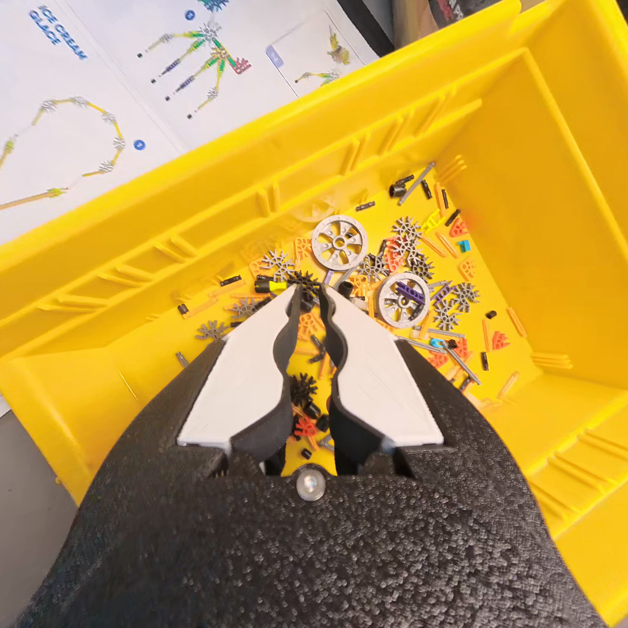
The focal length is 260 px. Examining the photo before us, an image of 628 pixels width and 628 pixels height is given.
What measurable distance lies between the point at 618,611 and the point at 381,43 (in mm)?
328

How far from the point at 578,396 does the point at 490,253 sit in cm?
10.9

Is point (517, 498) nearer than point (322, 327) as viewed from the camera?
Yes

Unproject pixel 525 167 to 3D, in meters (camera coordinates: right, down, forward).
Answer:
(0.116, -0.080, 0.145)

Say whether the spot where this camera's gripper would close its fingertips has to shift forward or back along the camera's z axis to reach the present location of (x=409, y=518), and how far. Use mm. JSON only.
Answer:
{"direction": "back", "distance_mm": 106}

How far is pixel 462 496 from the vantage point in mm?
53

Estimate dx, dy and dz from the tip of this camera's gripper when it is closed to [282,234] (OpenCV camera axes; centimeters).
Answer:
(-1.9, -3.4, 0.7)

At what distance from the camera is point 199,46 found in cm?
17.3

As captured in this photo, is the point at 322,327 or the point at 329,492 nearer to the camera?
the point at 329,492

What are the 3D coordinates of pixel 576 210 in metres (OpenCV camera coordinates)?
(0.135, -0.053, 0.135)

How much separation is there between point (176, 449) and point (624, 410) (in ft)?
0.760

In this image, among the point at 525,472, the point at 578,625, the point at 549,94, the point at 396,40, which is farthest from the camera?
the point at 396,40

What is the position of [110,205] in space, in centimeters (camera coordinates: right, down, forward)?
(-6.0, -3.2, 7.8)

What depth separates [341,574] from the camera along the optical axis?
0.134 ft

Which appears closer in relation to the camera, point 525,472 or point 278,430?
point 278,430

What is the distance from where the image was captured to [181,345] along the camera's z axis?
172 mm

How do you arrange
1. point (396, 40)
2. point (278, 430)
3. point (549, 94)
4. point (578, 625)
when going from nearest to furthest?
1. point (578, 625)
2. point (278, 430)
3. point (549, 94)
4. point (396, 40)

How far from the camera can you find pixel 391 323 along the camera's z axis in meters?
0.180

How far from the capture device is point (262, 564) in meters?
0.042

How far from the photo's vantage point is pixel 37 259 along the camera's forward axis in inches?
3.09

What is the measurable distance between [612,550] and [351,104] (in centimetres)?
20.5

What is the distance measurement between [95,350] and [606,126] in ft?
0.920

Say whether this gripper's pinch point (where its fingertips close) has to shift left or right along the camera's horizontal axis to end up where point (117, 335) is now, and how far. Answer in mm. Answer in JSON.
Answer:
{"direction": "left", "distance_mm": 121}

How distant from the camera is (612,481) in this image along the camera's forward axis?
0.126m

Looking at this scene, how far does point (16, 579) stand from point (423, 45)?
34.2 cm

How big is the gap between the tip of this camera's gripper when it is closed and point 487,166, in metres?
0.131

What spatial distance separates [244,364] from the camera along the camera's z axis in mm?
84
